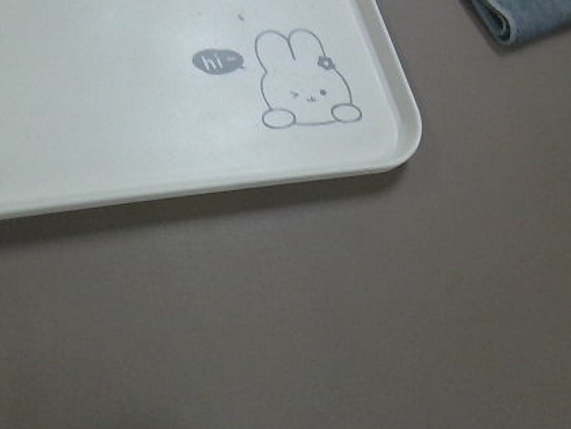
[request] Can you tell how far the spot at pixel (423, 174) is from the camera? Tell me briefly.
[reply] Maybe 357mm.
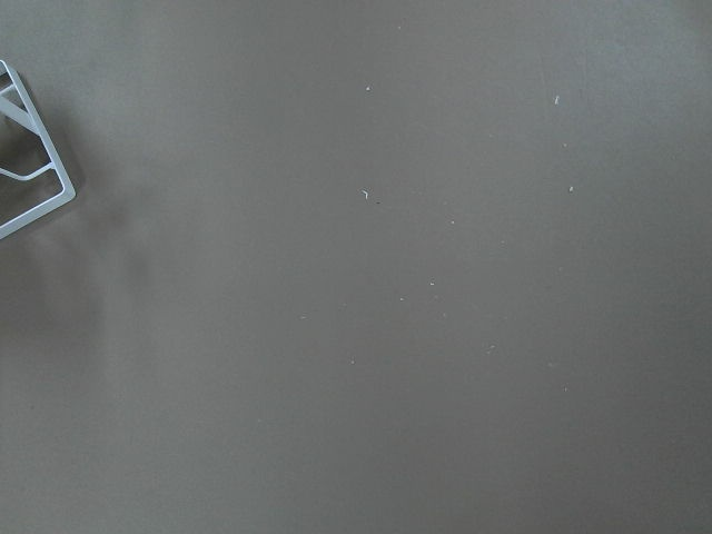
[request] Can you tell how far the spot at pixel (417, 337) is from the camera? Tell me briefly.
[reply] Maybe 381mm.
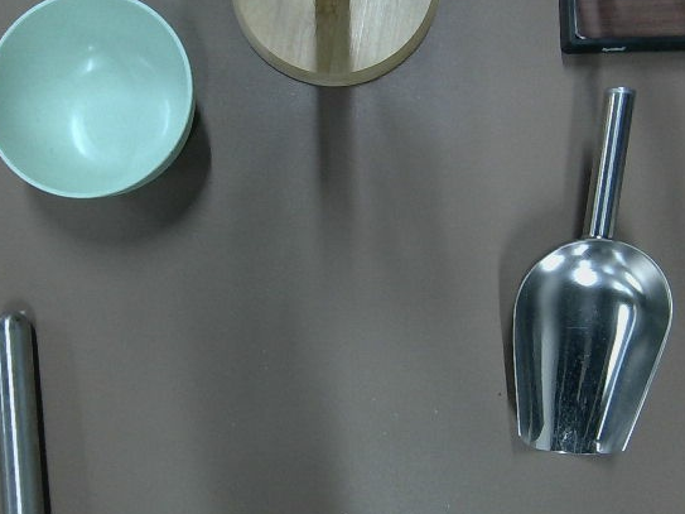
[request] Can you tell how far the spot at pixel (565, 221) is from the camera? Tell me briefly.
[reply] Maybe 403mm.
